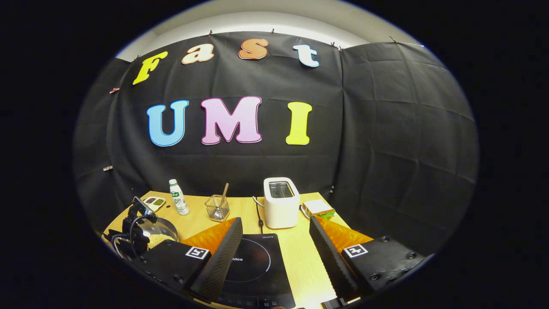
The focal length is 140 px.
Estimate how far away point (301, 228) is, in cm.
48.1
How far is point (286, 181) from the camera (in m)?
0.616
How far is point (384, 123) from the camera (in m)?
0.658
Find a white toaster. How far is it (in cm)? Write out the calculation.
Location: (281, 205)
Edges: (264, 202), (299, 202)
Size in the image = 299 - 264 = 35 px
Actual size ~ 12.1 cm
Distance from the camera = focal length * actual size / size in the image = 140 * 12.1 / 35 = 48.4 cm
